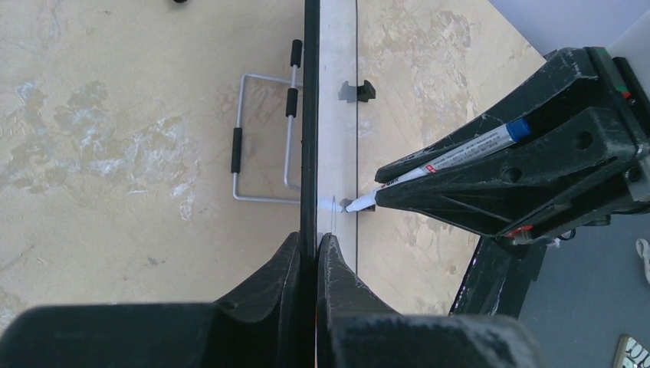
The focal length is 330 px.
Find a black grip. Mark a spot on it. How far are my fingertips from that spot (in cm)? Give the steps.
Where the fingertips would meet: pixel (312, 241), depth ~ 14.8 cm
Black grip: pixel (238, 133), depth ~ 38.3 cm
Ahead = object depth - fingertip depth = 38.3 - 14.8 = 23.5 cm
Right of the fingertips ~ -9.9 cm
Down from the fingertips ~ -8.6 cm
Distance = sqrt(ahead**2 + right**2 + down**2) = sqrt(23.5**2 + (-9.9)**2 + (-8.6)**2) = 26.9 cm
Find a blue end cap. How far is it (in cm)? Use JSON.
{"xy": [517, 126], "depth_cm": 16.6}
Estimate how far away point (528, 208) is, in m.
0.176
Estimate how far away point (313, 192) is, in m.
0.118
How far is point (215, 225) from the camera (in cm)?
36.5
